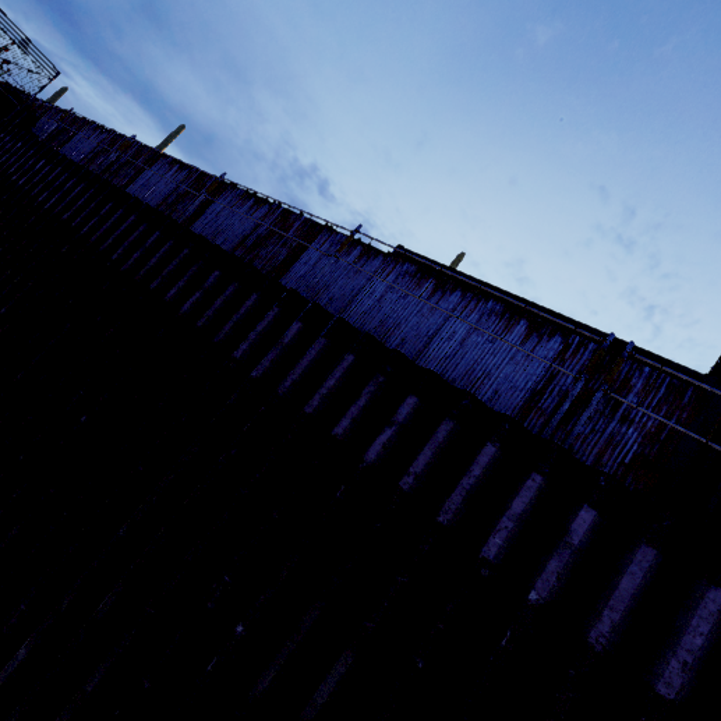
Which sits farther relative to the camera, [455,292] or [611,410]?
[455,292]

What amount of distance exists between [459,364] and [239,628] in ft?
16.2

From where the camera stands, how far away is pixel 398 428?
4.82 m

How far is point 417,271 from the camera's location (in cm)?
881

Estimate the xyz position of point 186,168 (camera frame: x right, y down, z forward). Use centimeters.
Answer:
(-528, -588, 1387)

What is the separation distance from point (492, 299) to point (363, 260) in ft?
9.85

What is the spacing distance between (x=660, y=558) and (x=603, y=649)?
0.84 metres

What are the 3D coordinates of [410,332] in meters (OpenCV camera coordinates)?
(0.95, -0.52, 8.25)

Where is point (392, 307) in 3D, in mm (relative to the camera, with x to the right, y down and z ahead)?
(645, -1034, 8635)

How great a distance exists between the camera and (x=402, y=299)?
8661 millimetres

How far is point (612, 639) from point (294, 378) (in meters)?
4.05

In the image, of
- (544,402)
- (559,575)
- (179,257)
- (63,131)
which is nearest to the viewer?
(559,575)

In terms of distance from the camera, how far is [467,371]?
748 centimetres

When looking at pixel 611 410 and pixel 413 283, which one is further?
pixel 413 283

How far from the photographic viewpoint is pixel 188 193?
13172 mm

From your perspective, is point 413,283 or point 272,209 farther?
point 272,209

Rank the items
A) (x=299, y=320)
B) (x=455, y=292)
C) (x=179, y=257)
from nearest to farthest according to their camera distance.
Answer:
1. (x=299, y=320)
2. (x=179, y=257)
3. (x=455, y=292)

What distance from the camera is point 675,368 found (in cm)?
630

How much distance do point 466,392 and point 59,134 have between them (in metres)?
21.4

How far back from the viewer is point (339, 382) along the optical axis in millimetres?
5386

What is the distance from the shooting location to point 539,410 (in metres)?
6.75

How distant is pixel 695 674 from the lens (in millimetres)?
3147

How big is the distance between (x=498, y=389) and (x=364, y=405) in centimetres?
300
